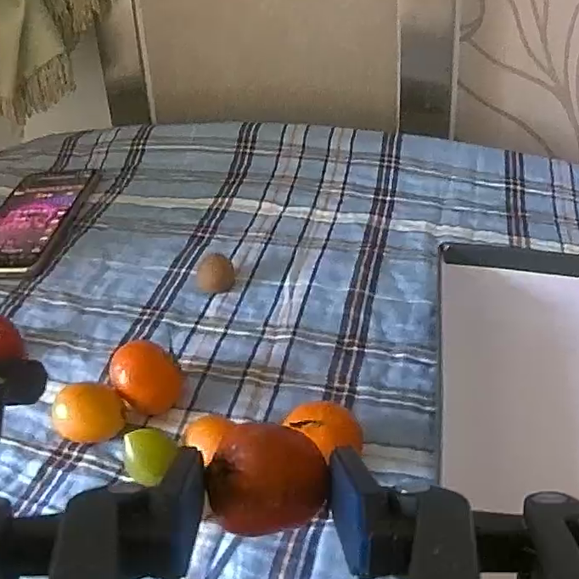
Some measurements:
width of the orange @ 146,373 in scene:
4.0 cm
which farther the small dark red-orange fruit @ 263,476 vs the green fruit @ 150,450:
The green fruit
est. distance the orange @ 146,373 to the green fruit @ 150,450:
4.6 cm
